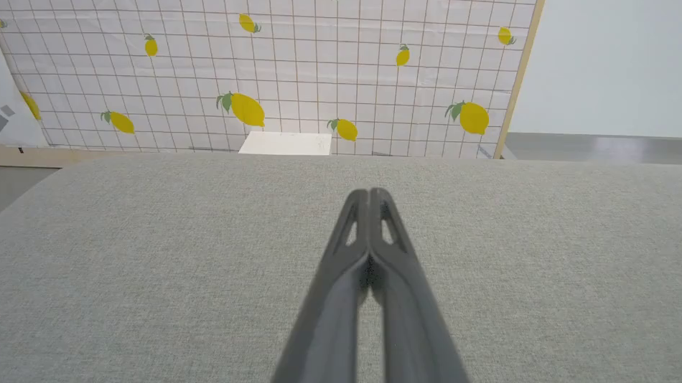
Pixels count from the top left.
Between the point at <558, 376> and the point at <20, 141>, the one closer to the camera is the point at <558, 376>.
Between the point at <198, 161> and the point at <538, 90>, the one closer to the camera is the point at <198, 161>.
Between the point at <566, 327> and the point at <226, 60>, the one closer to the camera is the point at <566, 327>.
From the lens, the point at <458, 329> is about 22.8 cm away.
